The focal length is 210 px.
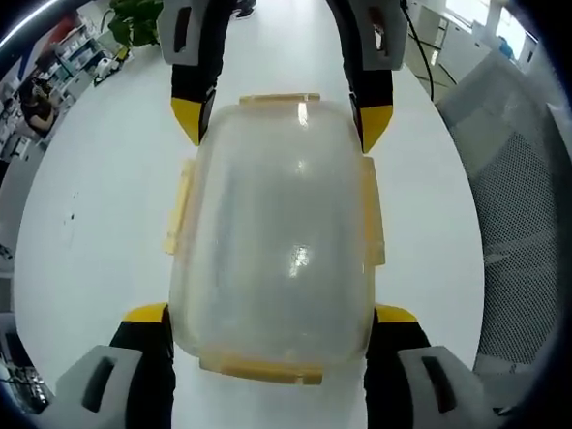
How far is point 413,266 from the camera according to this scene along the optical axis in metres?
0.156

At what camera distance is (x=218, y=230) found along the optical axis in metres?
0.115

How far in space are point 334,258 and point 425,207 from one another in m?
0.137

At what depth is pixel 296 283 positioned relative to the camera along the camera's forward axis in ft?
0.331

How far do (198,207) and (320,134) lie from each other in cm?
9.4

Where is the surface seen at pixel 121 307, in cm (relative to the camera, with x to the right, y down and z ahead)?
(-19.2, 11.1, 16.4)

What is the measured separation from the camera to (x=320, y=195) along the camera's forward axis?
11.7 cm

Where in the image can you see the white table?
[100, 200]

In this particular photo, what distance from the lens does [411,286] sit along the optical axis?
151 millimetres

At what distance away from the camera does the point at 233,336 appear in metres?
0.094

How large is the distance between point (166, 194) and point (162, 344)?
0.604ft

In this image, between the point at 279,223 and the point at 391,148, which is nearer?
the point at 279,223

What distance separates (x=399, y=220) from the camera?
172mm

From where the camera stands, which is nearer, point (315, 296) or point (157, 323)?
point (157, 323)

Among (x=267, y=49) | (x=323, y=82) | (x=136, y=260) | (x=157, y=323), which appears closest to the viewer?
(x=157, y=323)

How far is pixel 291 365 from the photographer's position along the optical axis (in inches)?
3.44

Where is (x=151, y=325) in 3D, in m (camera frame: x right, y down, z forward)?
(-0.061, 0.051, 0.069)

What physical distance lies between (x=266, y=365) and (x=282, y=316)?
0.031m
